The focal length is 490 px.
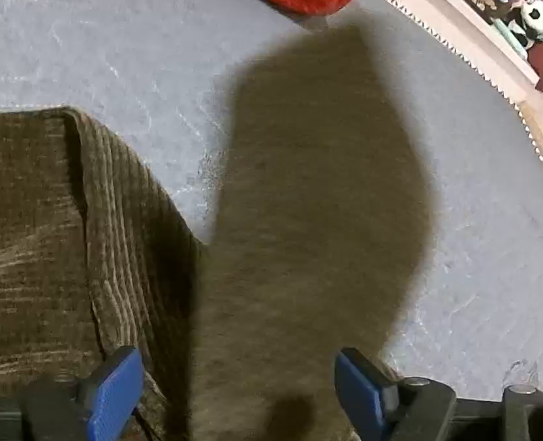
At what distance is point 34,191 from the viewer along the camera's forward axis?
30.2 centimetres

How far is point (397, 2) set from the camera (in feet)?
4.231

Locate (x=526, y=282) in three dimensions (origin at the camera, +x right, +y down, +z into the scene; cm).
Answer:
(43.1, 9.9, 72.8)

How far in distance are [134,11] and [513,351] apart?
65.2cm

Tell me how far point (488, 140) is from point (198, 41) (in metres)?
0.768

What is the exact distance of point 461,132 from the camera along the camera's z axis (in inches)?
37.17

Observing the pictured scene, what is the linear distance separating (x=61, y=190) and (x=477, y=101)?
1.166m

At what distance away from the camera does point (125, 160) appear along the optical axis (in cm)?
32.0

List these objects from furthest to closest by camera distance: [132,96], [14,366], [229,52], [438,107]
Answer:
[438,107]
[229,52]
[132,96]
[14,366]

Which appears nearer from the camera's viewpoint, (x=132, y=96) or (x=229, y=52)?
(x=132, y=96)

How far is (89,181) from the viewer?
1.017ft

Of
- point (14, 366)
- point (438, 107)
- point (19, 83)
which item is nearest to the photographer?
point (14, 366)

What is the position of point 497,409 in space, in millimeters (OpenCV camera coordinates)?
(50, 40, 91)

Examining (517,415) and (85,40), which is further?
(85,40)

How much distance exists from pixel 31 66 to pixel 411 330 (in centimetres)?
44.7

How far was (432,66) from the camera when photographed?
1.122 metres

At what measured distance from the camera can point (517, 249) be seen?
0.783 metres

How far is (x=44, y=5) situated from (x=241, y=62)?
25.4 cm

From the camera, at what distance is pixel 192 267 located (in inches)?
12.36

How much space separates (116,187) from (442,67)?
1101 mm

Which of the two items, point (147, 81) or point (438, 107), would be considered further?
point (438, 107)

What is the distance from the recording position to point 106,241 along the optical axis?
291 mm

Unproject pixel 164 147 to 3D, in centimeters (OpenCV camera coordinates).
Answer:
(-9.4, -6.5, 41.8)
